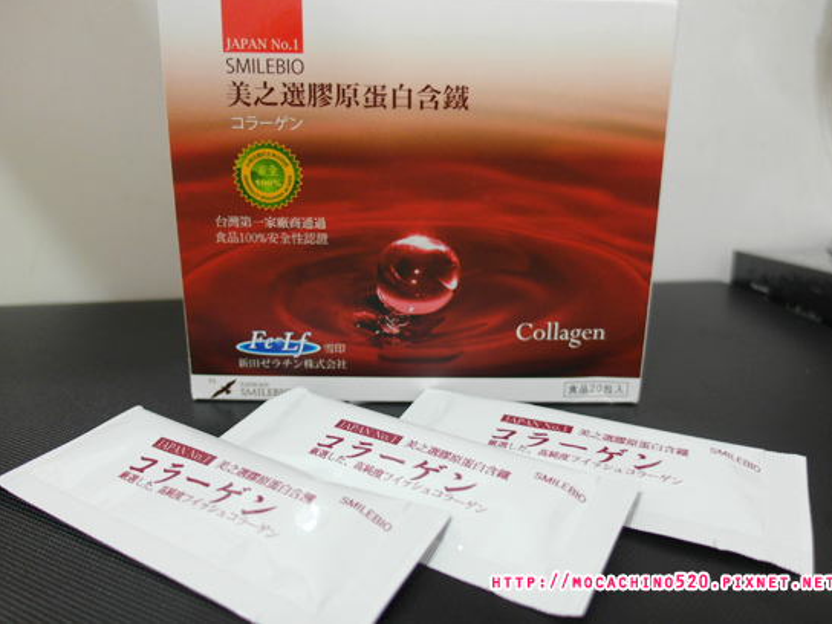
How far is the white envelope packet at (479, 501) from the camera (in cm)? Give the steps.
Edge pixels: (221, 437), (611, 551)
Actual span ≈ 10.7 cm
Span in the image = √((611 − 221)² + (551 − 437)²) = 406 px
Focal length ≈ 640 px
Distance = focal length × actual span / span in the image = 640 × 10.7 / 406 = 16.9 cm
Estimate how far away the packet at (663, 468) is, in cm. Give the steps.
Edge pixels: (401, 417), (813, 530)
Actual span ≈ 11.9 cm
Span in the image = √((813 − 401)² + (530 − 417)²) = 427 px
Distance = focal length × actual span / span in the image = 640 × 11.9 / 427 = 17.8 cm
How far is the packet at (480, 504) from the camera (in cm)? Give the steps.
Edge pixels: (223, 438), (612, 548)
Actual span ≈ 10.7 cm
Span in the image = √((612 − 223)² + (548 − 438)²) = 404 px
Distance = focal length × actual span / span in the image = 640 × 10.7 / 404 = 17.0 cm
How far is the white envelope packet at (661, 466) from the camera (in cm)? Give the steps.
Edge pixels: (402, 414), (812, 528)
Actual span ≈ 11.9 cm
Span in the image = √((812 − 402)² + (528 − 414)²) = 426 px
Distance = focal length × actual span / span in the image = 640 × 11.9 / 426 = 17.9 cm
